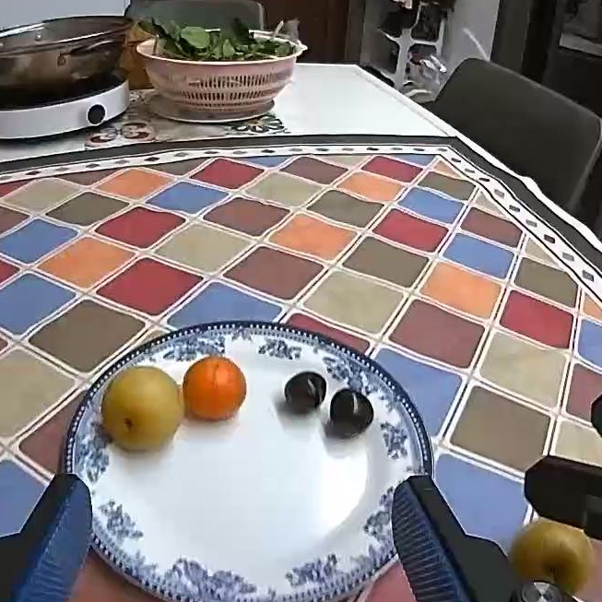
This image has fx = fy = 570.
A person stands in front of the camera, facing it. Which of their hands, right or left, is nearer to the blue-and-white plate at pixel (157, 567)?
=> right
Trimming the image upward from its lower edge, which of the yellow pear at pixel (143, 407) or the greenish pear at pixel (553, 550) is the last to be trimmed off?
=> the yellow pear
Which direction, left or right, would the yellow pear at pixel (143, 407) need to go to end up on the other side of the greenish pear at pixel (553, 550) as seen by the camera?
=> right
If you traced a finger across the picture starting from its right side, would it hit the yellow pear at pixel (143, 407) after the greenish pear at pixel (553, 550)?
=> yes
